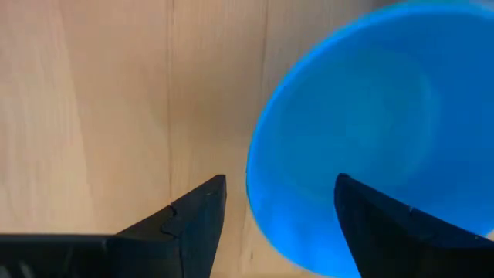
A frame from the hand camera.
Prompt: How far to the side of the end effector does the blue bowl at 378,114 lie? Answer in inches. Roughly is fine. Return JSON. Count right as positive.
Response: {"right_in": 2}

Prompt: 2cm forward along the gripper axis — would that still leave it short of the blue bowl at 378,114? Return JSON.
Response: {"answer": true}

